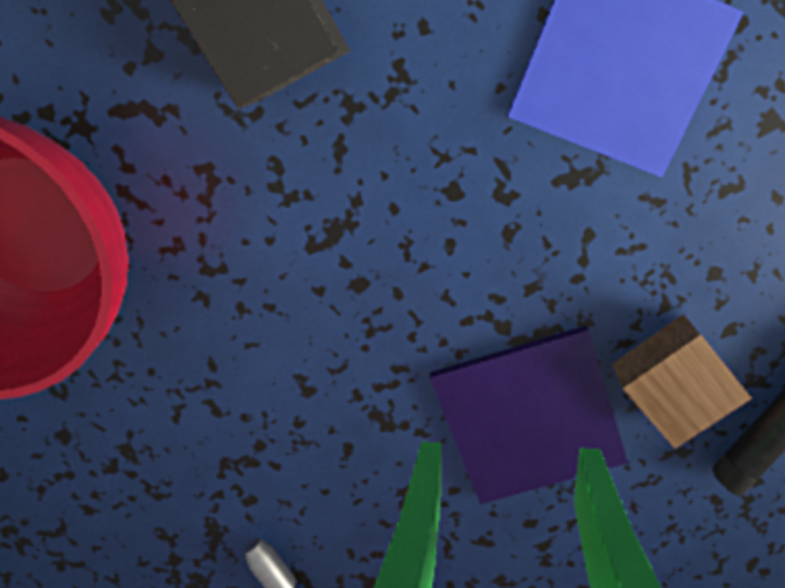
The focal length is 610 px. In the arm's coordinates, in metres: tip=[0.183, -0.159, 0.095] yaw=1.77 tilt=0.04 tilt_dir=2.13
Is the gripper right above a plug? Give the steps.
Plug: at (279, 582)
Where the gripper would land: (489, 307)
Error right in the image ~ -0.086 m
Error up in the image ~ -0.128 m
Image right, in the arm's axes = (cos(yaw), sin(yaw)) = (cos(1.77), sin(1.77)) = (-0.198, 0.980)
Image up, in the arm's axes = (-sin(yaw), cos(yaw)) = (-0.980, -0.198)
Move = error right * image right + error up * image up = -0.086 * (-0.198, 0.980) + (-0.128) * (-0.980, -0.198) = (0.142, -0.059) m
New position = tip + move = (0.183, -0.159) + (0.142, -0.059) = (0.325, -0.218) m
Distance to move = sqrt(0.142**2 + (-0.059)**2) = 0.154 m
Lined up (within 0.02 m)? 0.154 >= 0.02, so no
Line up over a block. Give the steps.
Block: at (680, 381)
Where the gripper would land: (489, 307)
Error right in the image ~ 0.071 m
Error up in the image ~ -0.022 m
Image right, in the arm's axes = (cos(yaw), sin(yaw)) = (cos(1.77), sin(1.77)) = (-0.198, 0.980)
Image up, in the arm's axes = (-sin(yaw), cos(yaw)) = (-0.980, -0.198)
Move = error right * image right + error up * image up = 0.071 * (-0.198, 0.980) + (-0.022) * (-0.980, -0.198) = (0.008, 0.074) m
New position = tip + move = (0.183, -0.159) + (0.008, 0.074) = (0.191, -0.085) m
Distance to move = sqrt(0.008**2 + 0.074**2) = 0.074 m
Lined up to begin with (within 0.02 m)? 0.074 >= 0.02, so no
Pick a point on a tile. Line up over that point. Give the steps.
Tile: at (528, 414)
Where the gripper would land: (489, 307)
Error right in the image ~ 0.017 m
Error up in the image ~ -0.045 m
Image right, in the arm's axes = (cos(yaw), sin(yaw)) = (cos(1.77), sin(1.77)) = (-0.198, 0.980)
Image up, in the arm's axes = (-sin(yaw), cos(yaw)) = (-0.980, -0.198)
Move = error right * image right + error up * image up = 0.017 * (-0.198, 0.980) + (-0.045) * (-0.980, -0.198) = (0.041, 0.026) m
New position = tip + move = (0.183, -0.159) + (0.041, 0.026) = (0.224, -0.133) m
Distance to move = sqrt(0.041**2 + 0.026**2) = 0.049 m
Lined up to begin with (within 0.02 m)? 0.049 >= 0.02, so no
